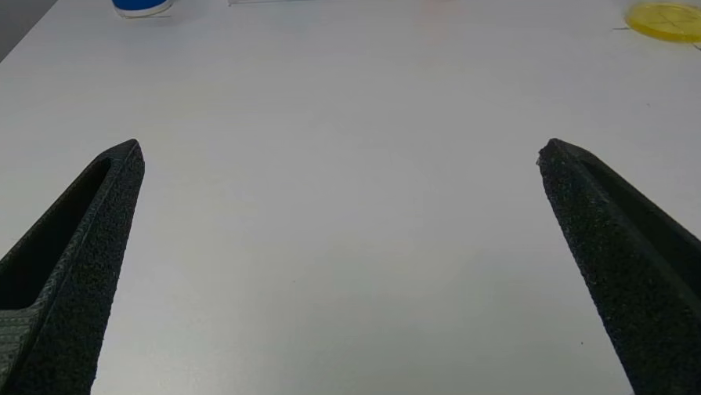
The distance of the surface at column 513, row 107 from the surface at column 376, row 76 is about 4.2 inches.
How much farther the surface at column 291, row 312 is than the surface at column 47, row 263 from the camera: 6.5 inches.
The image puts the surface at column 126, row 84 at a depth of 15.6 inches.
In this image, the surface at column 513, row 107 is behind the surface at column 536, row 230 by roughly 3.4 inches.
